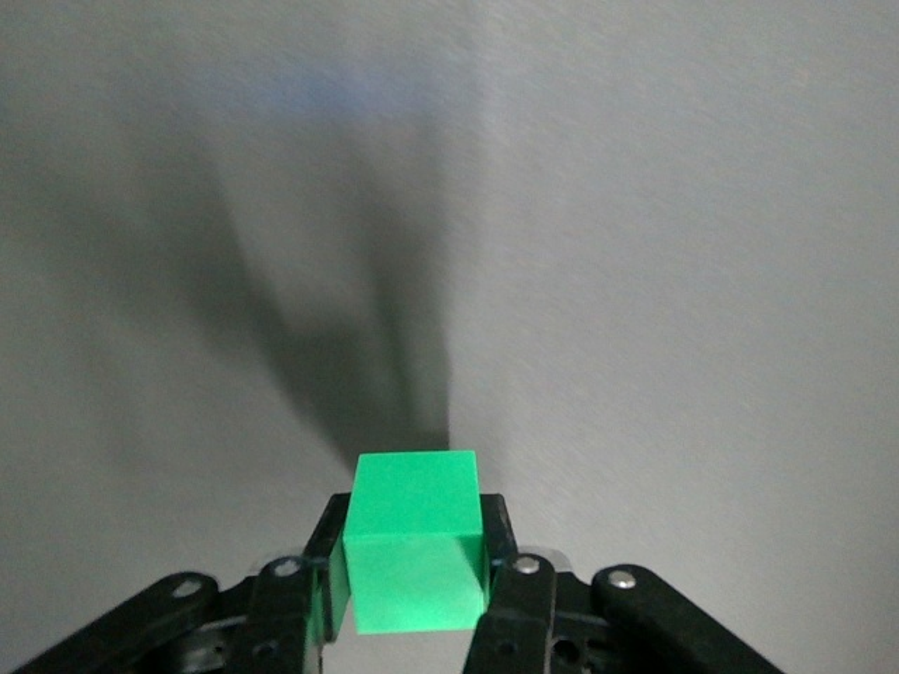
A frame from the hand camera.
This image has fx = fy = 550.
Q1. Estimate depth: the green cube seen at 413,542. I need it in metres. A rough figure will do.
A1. Roughly 0.13 metres.

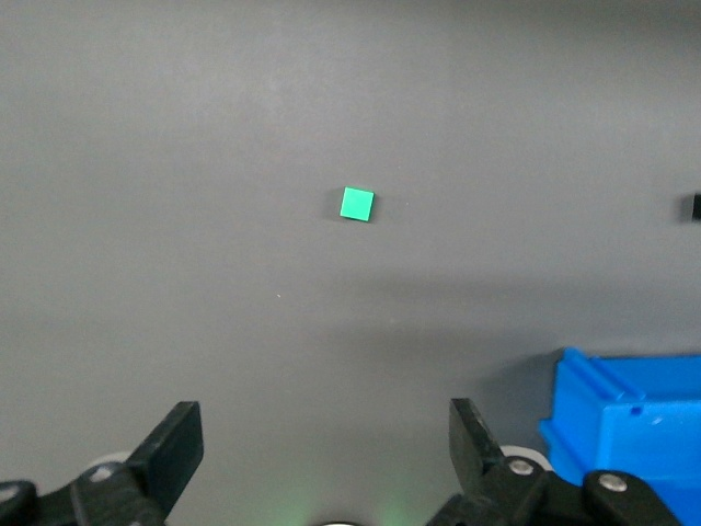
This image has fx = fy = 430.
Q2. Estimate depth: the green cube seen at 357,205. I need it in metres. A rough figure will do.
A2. Roughly 0.52 metres.

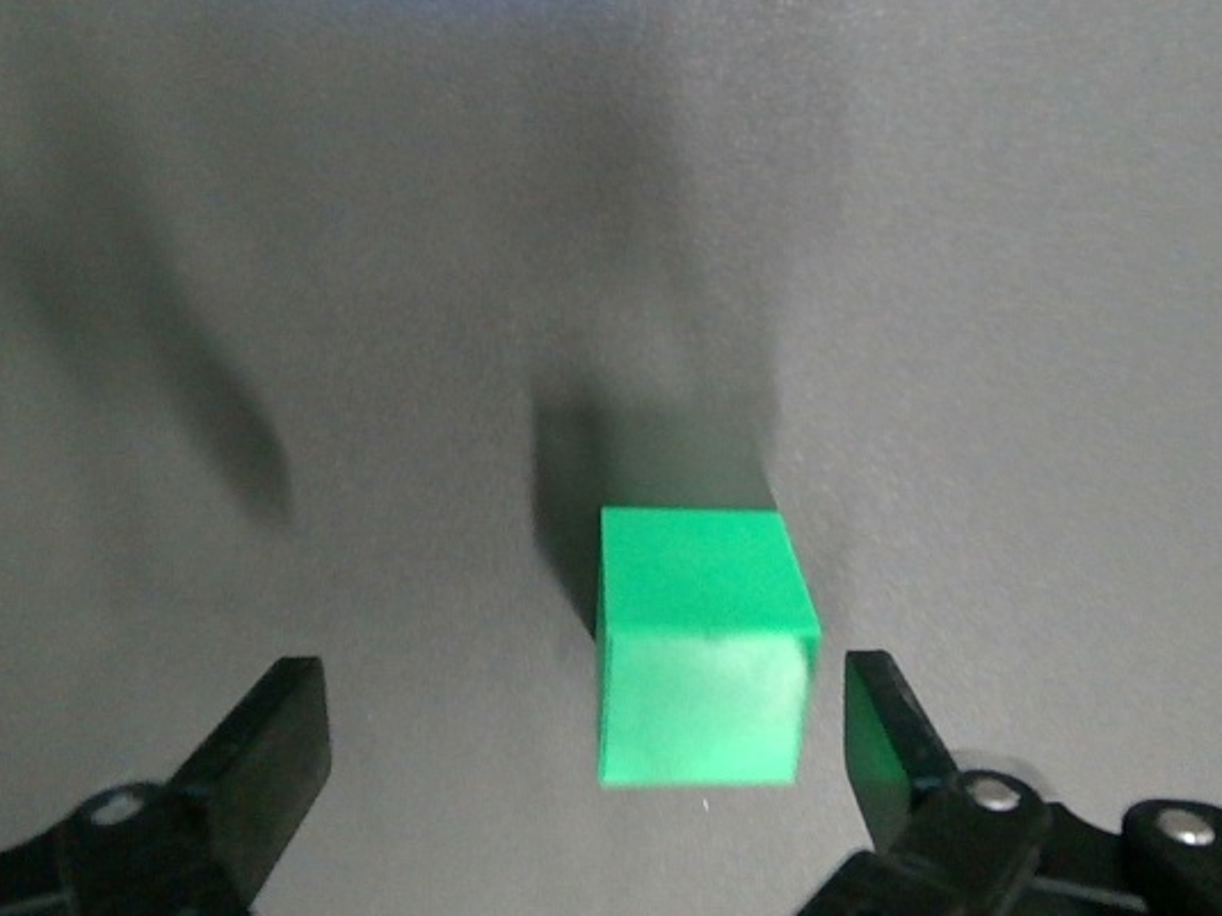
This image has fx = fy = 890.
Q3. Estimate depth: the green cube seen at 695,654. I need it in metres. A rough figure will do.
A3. Roughly 0.14 metres.

